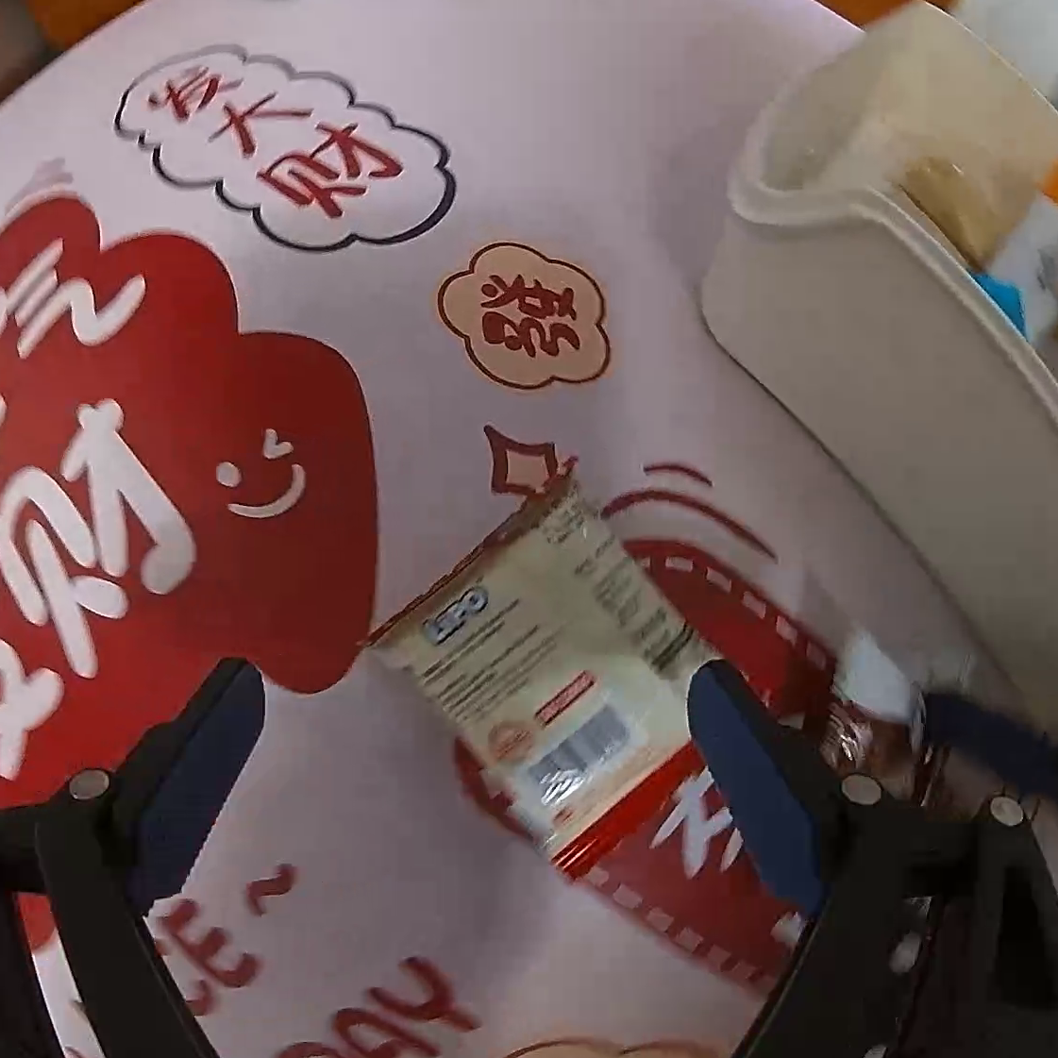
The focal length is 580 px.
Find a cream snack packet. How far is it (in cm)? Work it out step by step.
Position in the image: (547, 653)
Endpoints: (473, 755), (663, 596)
Size in the image = √((663 − 473)² + (755 − 596)²) = 248 px
Physical size ≈ 5.7 cm
Distance from the camera = focal length × physical size / size in the image = 580 × 5.7 / 248 = 13.3 cm
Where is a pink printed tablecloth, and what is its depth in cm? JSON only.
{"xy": [568, 106], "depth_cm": 19.0}
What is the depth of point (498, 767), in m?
0.122
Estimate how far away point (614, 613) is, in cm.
12.8
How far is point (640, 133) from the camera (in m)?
0.186
